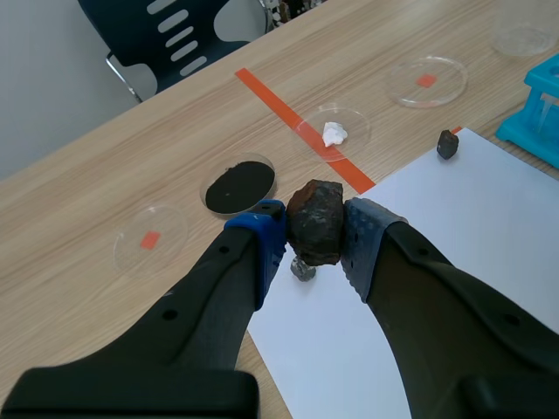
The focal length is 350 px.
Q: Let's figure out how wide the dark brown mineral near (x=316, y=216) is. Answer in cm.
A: 2.3
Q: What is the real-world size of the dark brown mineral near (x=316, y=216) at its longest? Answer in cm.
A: 3.6
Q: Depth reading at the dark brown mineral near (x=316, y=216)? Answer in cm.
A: 13.6
